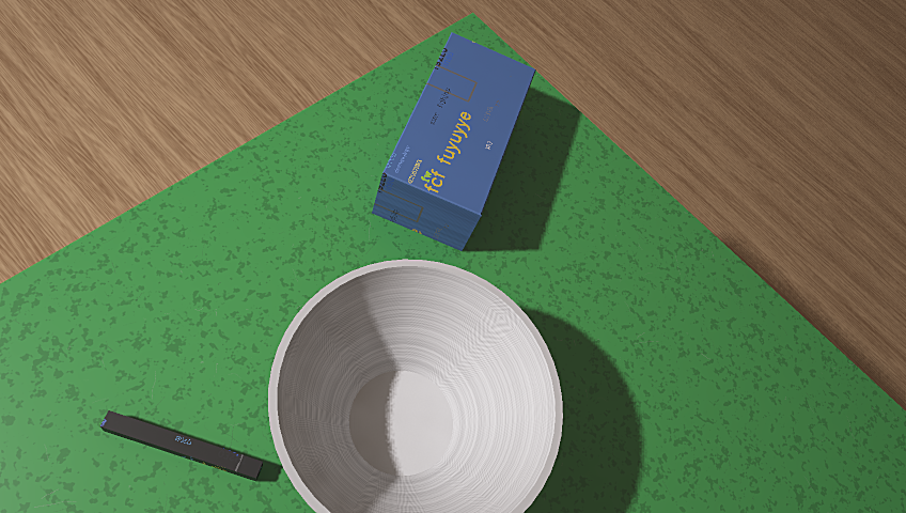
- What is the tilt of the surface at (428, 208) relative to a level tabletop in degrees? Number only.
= 90
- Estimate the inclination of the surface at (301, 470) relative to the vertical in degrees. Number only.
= 28
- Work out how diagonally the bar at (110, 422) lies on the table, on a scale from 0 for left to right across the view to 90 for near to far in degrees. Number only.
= 16
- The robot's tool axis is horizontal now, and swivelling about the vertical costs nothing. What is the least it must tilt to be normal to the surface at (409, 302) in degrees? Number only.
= 34
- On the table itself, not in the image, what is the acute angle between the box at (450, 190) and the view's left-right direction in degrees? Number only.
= 71
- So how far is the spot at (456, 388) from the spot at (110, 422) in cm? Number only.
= 18
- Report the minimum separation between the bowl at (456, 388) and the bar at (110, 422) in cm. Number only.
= 3
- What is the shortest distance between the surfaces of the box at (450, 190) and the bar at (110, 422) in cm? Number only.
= 17
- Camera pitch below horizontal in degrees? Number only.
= 60
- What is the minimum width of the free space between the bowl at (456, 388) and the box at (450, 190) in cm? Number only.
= 5
